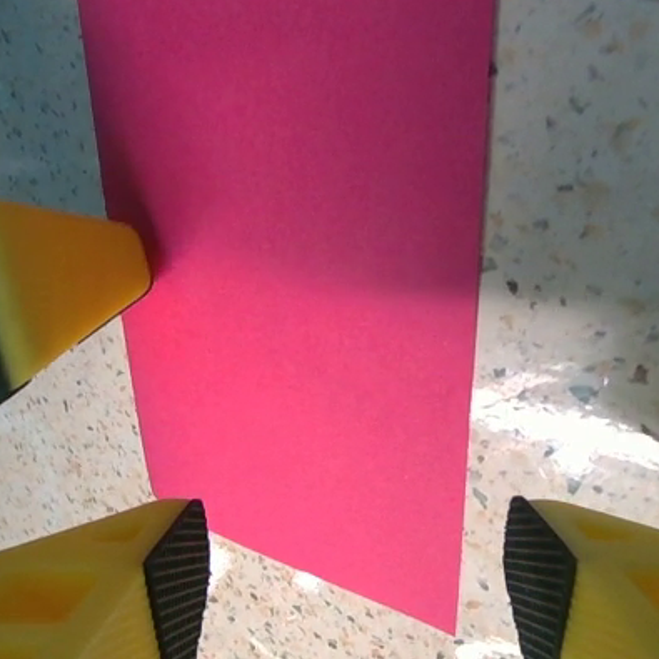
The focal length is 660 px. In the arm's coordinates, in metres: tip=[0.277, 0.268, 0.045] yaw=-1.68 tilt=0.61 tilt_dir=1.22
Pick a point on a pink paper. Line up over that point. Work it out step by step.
Pink paper: pixel (287, 35)
Where the gripper would land: (471, 417)
Offset right in the image ≈ -0.040 m
Offset up in the image ≈ 0.069 m
Image right, in the arm's axes = (cos(yaw), sin(yaw)) = (cos(-1.68), sin(-1.68)) = (-0.109, -0.994)
Image up, in the arm's axes = (-sin(yaw), cos(yaw)) = (0.994, -0.109)
Move = offset right × image right + offset up × image up = -0.040 × (-0.109, -0.994) + 0.069 × (0.994, -0.109) = (0.073, 0.032) m
Goal = tip + move = (0.277, 0.268) + (0.073, 0.032) = (0.350, 0.300) m
Distance to move = √(0.073² + 0.032²) = 0.080 m
Already lined up (within 0.02 m)? 0.080 ≥ 0.02, so no
